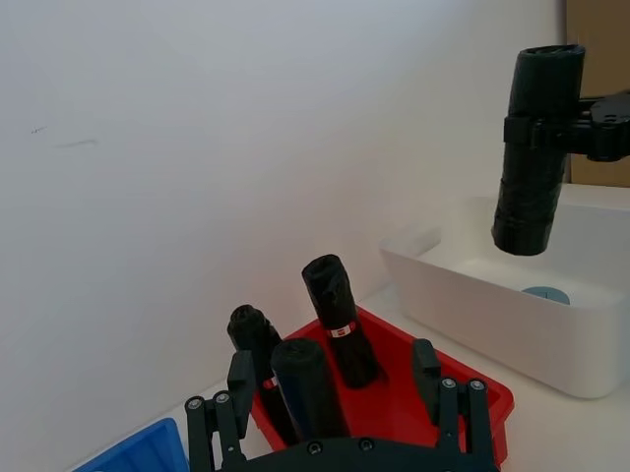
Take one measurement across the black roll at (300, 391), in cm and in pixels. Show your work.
True span ≈ 3.8 cm
Edges: (283, 397), (333, 382)
Apparent span = sqrt((333 - 283)^2 + (397 - 382)^2) = 52 px
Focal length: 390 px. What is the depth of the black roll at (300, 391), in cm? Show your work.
Depth = focal length * true span / apparent span = 390 * 3.8 / 52 = 28.5 cm
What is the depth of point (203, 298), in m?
0.508
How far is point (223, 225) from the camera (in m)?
0.504
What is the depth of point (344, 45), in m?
0.541
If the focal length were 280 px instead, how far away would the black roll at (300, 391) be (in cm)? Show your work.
Depth = focal length * true span / apparent span = 280 * 3.8 / 52 = 20.5 cm
